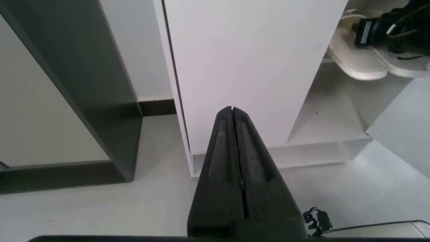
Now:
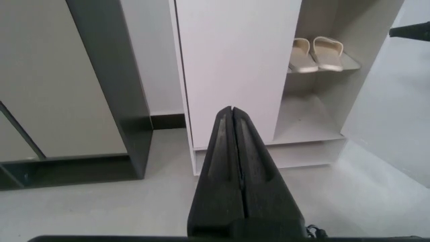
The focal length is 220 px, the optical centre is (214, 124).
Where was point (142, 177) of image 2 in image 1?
[131, 179]
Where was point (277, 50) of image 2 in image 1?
[311, 39]
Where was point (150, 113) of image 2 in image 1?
[138, 99]
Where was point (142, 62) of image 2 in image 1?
[122, 39]
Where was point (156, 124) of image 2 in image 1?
[146, 110]
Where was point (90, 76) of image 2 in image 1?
[41, 78]
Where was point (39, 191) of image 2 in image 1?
[11, 197]
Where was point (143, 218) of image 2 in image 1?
[134, 230]
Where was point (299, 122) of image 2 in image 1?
[317, 117]
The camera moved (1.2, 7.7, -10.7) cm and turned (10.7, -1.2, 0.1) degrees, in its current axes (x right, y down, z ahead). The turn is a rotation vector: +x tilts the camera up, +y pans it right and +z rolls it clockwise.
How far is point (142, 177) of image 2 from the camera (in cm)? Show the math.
Same point in image 1: (131, 179)
Lens distortion: small
With the camera's turn undone = (131, 179) rotated by (-10.7, 1.2, -0.1) degrees = (131, 225)
Shift in y = 225 − 177 = 48 px
Pixels from centre = 225 − 124 = 101 px
Depth = (focal length × move down − pixels from centre × move ahead) ÷ shift = (220 × 7.7 − 101 × (-10.7)) ÷ 48 = (1694 − (-1080.7)) ÷ 48 = 2774.7 ÷ 48 = 57.8 cm
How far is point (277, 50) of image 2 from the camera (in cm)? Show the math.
Same point in image 1: (311, 39)
Lens distortion: small
With the camera's turn undone = (311, 39) rotated by (-10.7, 1.2, -0.1) degrees = (311, 83)
Shift in x = 311 − 277 = 34 px
Pixels from centre = 311 − 214 = 97 px
Depth = (focal length × move right − pixels from centre × move ahead) ÷ shift = (220 × 1.2 − 97 × (-10.7)) ÷ 34 = (264 − (-1037.9)) ÷ 34 = 1301.9 ÷ 34 = 38.3 cm
